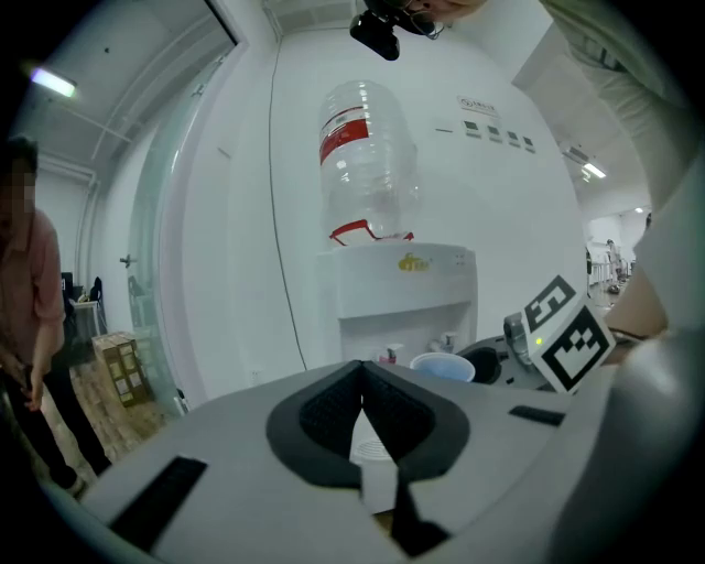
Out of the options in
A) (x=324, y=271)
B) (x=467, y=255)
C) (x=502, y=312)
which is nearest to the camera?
(x=324, y=271)

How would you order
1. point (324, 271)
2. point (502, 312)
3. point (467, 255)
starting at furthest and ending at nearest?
point (502, 312) > point (467, 255) > point (324, 271)

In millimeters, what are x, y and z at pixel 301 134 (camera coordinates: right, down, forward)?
(-234, -646, 573)

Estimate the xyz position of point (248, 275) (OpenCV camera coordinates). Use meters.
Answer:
(-0.422, -0.022, 0.597)

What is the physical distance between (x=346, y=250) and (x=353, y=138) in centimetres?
25.1

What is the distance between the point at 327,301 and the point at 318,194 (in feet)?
1.640

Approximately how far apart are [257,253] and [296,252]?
0.556 ft

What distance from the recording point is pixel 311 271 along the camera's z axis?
1.906 ft

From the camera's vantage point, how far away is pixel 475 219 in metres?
0.544

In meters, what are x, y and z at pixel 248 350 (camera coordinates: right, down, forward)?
(-0.452, 0.297, 0.609)

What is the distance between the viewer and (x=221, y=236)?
579 millimetres

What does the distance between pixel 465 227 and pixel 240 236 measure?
892mm

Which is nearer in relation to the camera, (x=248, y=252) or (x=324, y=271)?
(x=324, y=271)

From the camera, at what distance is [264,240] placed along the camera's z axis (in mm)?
590

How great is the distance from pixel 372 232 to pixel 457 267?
166mm

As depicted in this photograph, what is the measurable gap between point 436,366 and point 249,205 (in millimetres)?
800

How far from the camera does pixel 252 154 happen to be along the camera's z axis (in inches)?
22.98

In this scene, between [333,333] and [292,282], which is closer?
[333,333]

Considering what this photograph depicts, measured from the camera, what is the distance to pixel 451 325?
0.946 feet

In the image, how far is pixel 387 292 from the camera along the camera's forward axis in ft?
0.775

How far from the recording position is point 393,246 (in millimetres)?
235

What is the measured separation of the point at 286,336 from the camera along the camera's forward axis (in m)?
0.593

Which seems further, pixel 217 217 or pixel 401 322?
pixel 217 217
